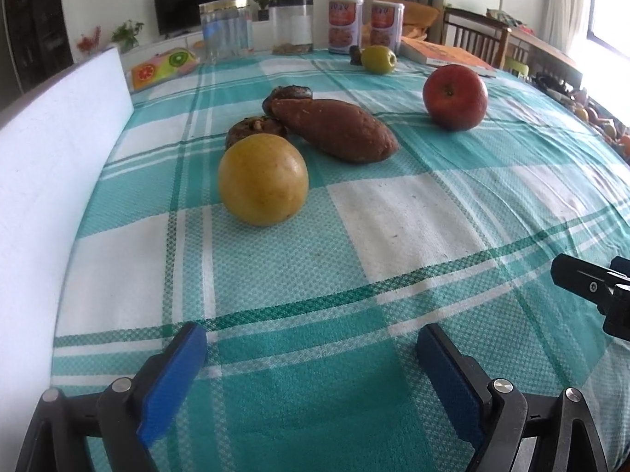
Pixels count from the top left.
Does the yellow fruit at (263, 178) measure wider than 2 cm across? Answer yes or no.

yes

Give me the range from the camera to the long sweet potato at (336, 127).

Looks like 0.176 m.

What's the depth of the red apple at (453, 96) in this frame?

About 0.208 m.

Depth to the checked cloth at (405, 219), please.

Estimated at 0.158 m.

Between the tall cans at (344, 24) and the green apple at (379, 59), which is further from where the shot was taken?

That's the tall cans.

